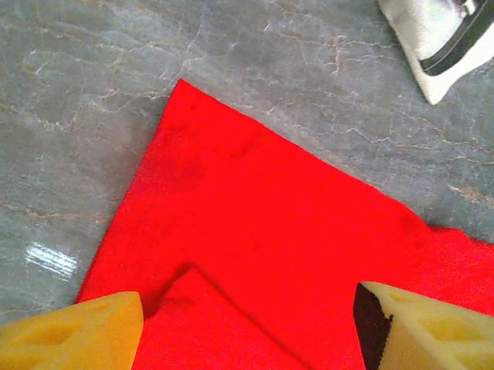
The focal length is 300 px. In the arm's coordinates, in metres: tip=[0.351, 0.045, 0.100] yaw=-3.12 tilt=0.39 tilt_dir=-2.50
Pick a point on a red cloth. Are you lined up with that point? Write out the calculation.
Red cloth: pixel (227, 202)
Where the gripper would land: (200, 215)
Error right in the picture: about 0.015 m
Error up in the picture: about 0.006 m
Picture right, in the arm's axes = (cos(yaw), sin(yaw)) = (cos(-3.12), sin(-3.12)) = (-1.000, -0.022)
Picture up, in the arm's axes = (-sin(yaw), cos(yaw)) = (0.022, -1.000)
Move = error right * picture right + error up * picture up = 0.015 * (-1.000, -0.022) + 0.006 * (0.022, -1.000) = (-0.015, -0.006) m
Goal = tip + move = (0.351, 0.045) + (-0.015, -0.006) = (0.336, 0.039) m
Length of the move = sqrt((-0.015)^2 + (-0.006)^2) = 0.016 m
Lined up (within 0.02 m)? 0.016 < 0.02, so yes
